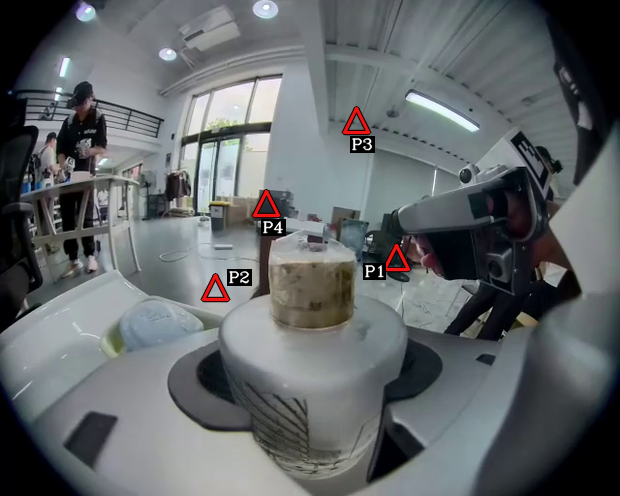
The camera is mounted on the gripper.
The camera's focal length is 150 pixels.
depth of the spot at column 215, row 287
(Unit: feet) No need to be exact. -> ~3 ft
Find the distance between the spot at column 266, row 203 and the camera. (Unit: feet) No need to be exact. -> ~8 ft
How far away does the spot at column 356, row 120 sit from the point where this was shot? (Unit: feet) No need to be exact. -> ~8 ft
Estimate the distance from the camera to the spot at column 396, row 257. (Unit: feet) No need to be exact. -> ~9 ft
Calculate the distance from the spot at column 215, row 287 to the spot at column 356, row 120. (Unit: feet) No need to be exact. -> ~12 ft
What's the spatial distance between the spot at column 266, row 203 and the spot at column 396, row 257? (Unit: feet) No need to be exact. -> ~9 ft
